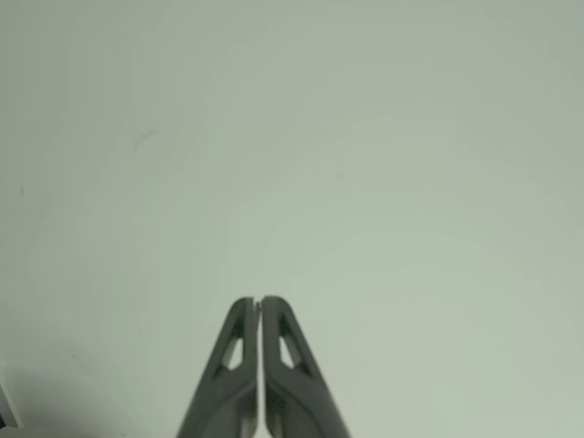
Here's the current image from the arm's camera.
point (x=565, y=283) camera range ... 26.7 inches
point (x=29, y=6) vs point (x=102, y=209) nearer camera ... point (x=29, y=6)
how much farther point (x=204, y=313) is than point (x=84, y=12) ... 6.9 inches
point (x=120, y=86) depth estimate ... 20.5 inches
